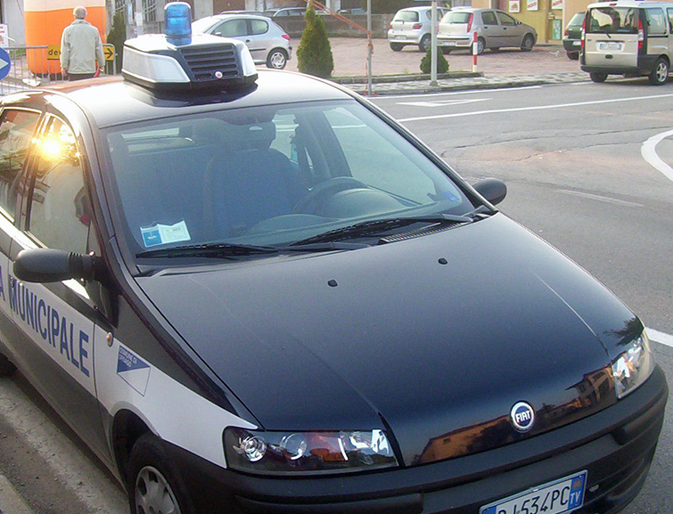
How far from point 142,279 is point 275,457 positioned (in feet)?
3.13

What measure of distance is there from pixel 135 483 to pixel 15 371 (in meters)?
2.42

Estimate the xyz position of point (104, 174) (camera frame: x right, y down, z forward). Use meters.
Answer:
(-0.89, -0.32, 3.84)

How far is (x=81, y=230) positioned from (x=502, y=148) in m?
11.0

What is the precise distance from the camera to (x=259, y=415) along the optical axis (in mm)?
2829

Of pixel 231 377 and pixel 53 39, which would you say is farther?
pixel 53 39

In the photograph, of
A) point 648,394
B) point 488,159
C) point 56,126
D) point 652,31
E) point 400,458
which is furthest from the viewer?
point 652,31

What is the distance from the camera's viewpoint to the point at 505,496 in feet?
9.46

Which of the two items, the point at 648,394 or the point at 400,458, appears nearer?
the point at 400,458

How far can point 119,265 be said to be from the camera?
3.51 meters

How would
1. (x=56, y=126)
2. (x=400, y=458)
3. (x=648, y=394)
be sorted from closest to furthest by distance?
(x=400, y=458), (x=648, y=394), (x=56, y=126)

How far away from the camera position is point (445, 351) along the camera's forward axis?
3082 millimetres

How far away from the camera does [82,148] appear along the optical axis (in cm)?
398

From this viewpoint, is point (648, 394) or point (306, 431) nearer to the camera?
point (306, 431)

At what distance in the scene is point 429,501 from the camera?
2801 millimetres

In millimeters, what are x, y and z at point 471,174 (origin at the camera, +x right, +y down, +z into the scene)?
(1587, -977, 11944)

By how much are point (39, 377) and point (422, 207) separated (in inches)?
72.5

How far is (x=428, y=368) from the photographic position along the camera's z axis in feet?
9.86

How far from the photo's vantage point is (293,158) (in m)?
4.29

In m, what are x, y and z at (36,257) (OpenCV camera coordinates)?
(-1.07, 0.00, 3.56)

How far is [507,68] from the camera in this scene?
3077 cm

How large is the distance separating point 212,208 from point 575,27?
3284 cm

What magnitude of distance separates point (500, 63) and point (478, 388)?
3078 centimetres
